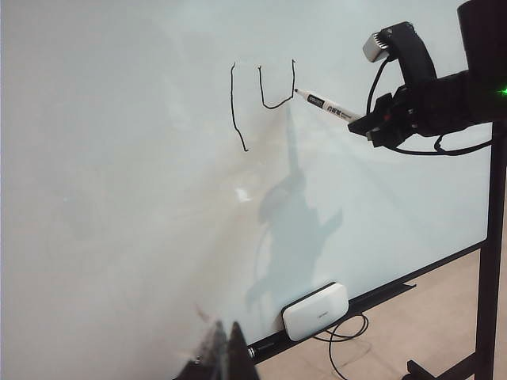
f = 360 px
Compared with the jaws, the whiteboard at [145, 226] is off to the left.
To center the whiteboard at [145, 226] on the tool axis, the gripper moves 6 inches left and 8 inches down.
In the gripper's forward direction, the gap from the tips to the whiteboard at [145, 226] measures 14 inches.
